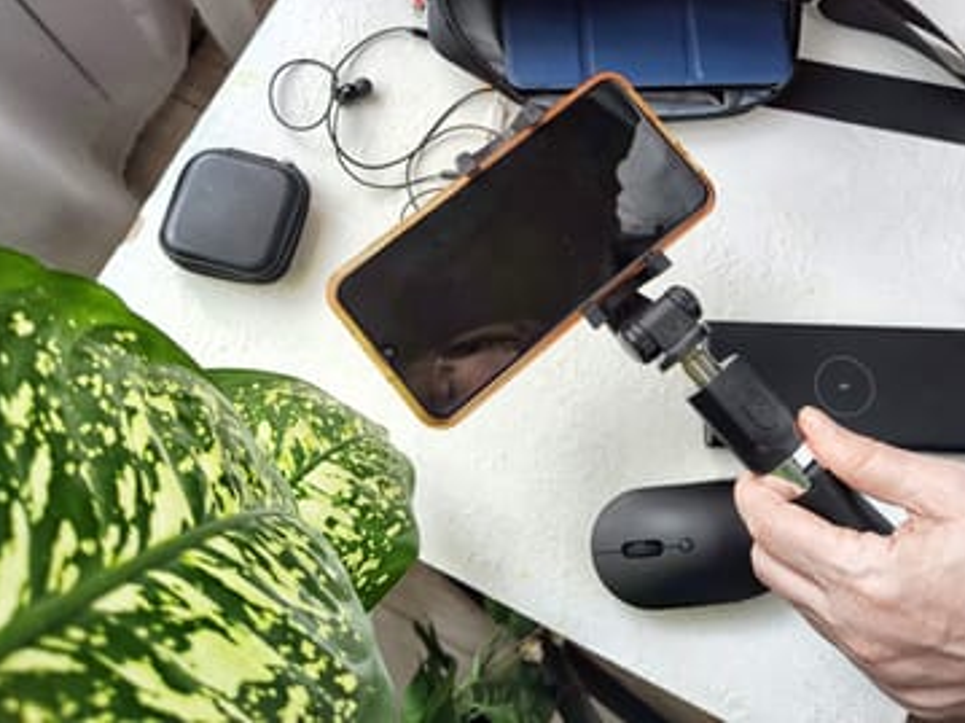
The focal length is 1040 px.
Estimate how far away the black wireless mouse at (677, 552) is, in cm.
59.8
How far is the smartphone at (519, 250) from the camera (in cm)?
58.8
